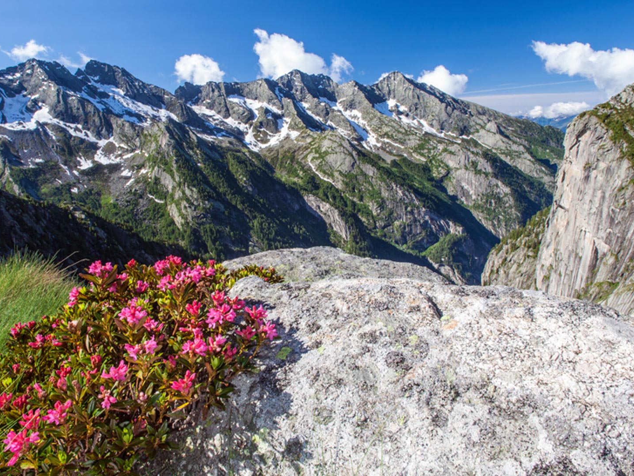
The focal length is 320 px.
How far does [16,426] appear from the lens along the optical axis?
116 inches

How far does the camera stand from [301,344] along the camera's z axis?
400cm

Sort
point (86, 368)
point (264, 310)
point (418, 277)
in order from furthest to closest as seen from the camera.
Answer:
point (418, 277) → point (264, 310) → point (86, 368)

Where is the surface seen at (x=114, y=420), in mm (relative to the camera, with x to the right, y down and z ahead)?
(-1676, 1511, 2693)

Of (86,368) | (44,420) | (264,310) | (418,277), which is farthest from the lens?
(418,277)

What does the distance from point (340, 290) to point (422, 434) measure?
2.49 metres

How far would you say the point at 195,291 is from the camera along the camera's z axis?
4.39 metres

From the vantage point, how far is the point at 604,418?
270 cm

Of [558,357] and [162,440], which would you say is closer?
[162,440]

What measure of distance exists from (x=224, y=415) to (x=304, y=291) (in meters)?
2.33

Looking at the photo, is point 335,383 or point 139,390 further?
point 335,383

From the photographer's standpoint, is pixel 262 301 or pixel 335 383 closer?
pixel 335 383

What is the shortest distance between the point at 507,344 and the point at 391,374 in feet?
4.41

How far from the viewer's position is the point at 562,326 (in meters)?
3.69

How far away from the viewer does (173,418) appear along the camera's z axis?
2803 mm

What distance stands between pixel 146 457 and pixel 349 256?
10476 millimetres

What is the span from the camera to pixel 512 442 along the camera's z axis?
2.75m

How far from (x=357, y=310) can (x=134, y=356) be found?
2730mm

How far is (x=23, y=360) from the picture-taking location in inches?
144

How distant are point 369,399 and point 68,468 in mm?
2497

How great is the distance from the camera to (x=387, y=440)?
2.91 meters

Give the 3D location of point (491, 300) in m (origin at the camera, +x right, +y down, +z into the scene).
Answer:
(2.42, 0.87, 4.51)

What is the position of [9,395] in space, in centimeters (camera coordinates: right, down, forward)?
(-281, 144, 298)
